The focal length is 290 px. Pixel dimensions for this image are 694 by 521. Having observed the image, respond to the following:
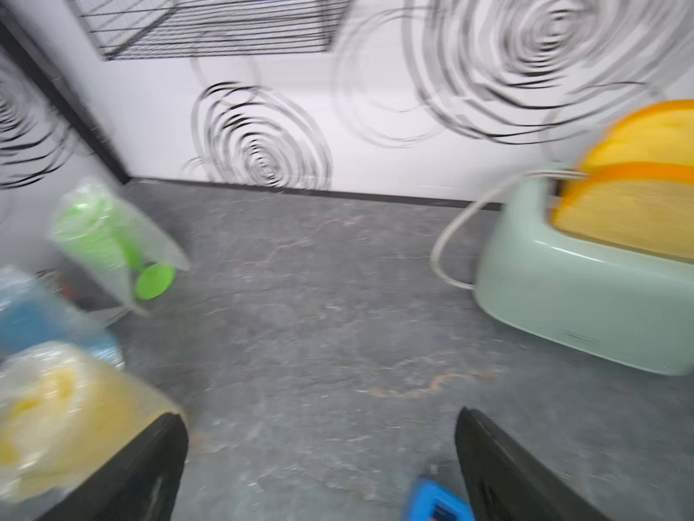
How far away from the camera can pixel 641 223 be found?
262 mm

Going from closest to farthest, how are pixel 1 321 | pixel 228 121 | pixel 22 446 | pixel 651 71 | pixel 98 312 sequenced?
pixel 22 446, pixel 1 321, pixel 651 71, pixel 98 312, pixel 228 121

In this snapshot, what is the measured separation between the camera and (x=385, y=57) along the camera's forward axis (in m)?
0.447

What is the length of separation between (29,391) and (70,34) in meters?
0.623

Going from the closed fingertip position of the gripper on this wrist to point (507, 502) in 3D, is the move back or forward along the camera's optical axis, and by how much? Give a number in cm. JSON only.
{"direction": "back", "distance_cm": 1.7}

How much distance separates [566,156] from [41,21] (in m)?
0.965

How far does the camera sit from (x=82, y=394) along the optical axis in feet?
0.772

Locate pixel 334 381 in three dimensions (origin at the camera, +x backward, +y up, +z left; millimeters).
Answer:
(-395, -153, 20)

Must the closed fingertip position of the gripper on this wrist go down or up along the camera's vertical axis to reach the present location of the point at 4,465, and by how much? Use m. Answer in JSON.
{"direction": "down", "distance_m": 0.101}

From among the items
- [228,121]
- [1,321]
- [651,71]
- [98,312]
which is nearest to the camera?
[1,321]

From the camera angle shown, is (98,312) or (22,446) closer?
(22,446)

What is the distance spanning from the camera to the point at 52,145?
582 millimetres

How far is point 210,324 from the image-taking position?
1.499 ft

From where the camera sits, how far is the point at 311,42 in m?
0.447

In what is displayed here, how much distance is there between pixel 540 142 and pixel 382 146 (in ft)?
0.815

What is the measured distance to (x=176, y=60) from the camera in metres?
0.502

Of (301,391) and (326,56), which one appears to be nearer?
(301,391)

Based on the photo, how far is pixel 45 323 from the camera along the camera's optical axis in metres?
0.339

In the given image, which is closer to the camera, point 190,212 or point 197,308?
point 197,308

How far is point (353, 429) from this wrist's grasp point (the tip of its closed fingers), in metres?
0.305

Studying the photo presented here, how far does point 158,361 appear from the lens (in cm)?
42.9

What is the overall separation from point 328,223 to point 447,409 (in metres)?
0.339

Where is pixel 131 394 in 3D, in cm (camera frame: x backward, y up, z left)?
(-27.7, -12.8, 22.1)

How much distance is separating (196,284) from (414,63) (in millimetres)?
492

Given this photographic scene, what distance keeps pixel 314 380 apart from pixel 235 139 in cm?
48.4

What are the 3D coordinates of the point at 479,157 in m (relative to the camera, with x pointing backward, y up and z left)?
(-0.530, 0.167, -0.227)

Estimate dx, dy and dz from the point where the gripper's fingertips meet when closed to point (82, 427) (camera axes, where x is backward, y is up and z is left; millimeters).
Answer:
(-133, -82, 218)
